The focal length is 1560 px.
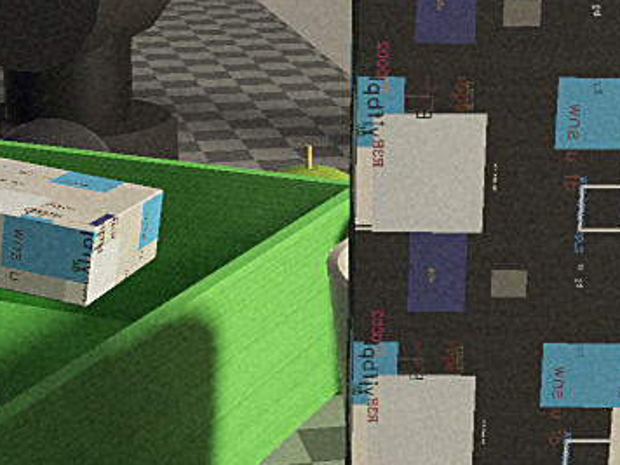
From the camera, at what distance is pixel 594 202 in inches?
11.81

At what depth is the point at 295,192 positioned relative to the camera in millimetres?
616

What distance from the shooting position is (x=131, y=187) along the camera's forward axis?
1.947ft

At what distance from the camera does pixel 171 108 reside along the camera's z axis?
42.83 inches

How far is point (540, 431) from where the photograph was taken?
31.4cm

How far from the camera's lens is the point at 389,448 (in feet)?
1.034

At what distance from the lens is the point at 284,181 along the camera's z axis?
2.024 ft

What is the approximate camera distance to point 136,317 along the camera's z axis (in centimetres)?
66.3

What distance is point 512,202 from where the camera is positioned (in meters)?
0.300
